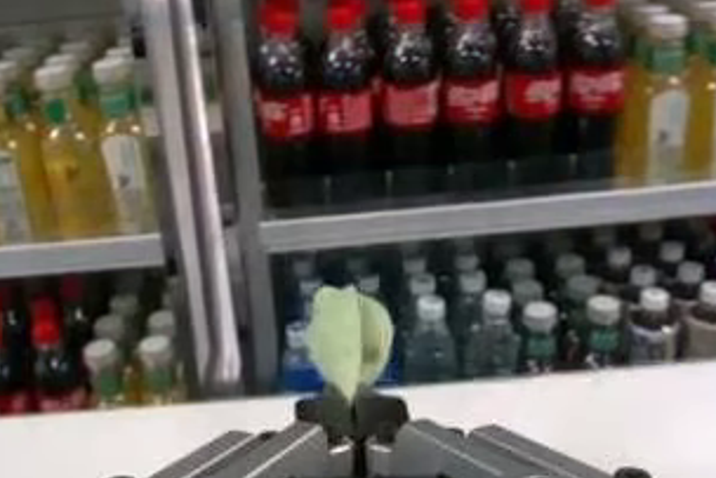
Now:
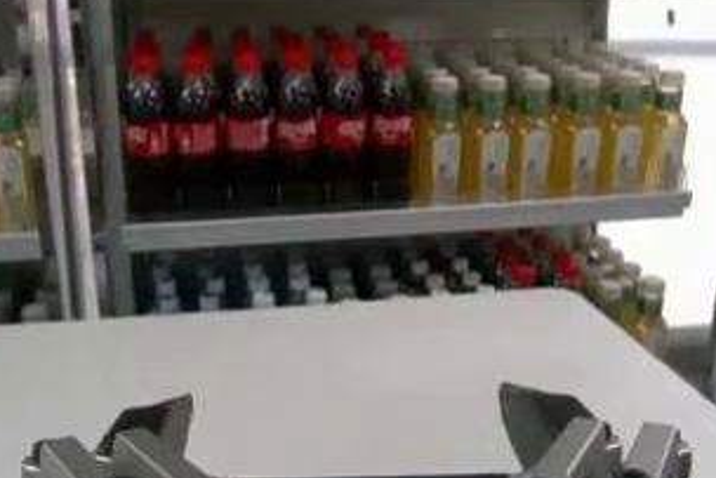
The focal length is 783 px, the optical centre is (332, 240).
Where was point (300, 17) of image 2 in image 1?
out of view
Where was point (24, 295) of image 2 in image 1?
[151, 302]
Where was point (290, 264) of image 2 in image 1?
[459, 257]
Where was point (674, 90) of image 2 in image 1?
out of view
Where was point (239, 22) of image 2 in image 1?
out of view
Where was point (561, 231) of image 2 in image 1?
out of view
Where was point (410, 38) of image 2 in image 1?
out of view
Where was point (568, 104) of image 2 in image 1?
out of view
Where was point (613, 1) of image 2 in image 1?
out of view
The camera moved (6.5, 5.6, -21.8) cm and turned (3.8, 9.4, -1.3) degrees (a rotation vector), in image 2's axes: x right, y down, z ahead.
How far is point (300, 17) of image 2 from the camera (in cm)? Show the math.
In image 1: out of view, so can't triangulate
Depth ≈ 139.2 cm
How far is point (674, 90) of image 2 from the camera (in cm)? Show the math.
In image 1: out of view, so can't triangulate
Depth ≈ 119.7 cm
